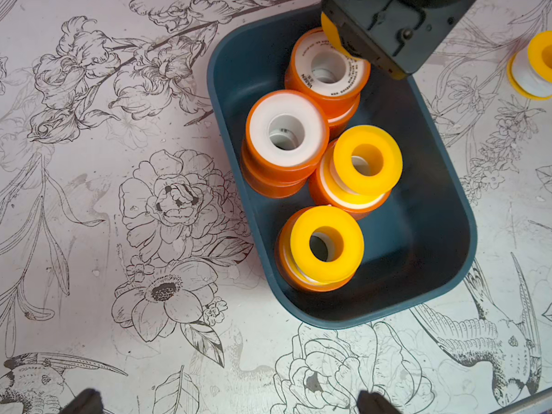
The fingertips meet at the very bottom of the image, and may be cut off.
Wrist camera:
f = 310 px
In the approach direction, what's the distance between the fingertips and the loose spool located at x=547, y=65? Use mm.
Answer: 295 mm
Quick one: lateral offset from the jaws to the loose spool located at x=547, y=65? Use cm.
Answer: Right by 32.5 cm
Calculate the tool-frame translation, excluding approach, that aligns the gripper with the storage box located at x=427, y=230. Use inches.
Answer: Right by 6.7 in / down by 1.3 in
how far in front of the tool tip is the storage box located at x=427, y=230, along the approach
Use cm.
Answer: 18.3 cm
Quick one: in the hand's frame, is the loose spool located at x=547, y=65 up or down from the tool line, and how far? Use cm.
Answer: Up by 8.8 cm
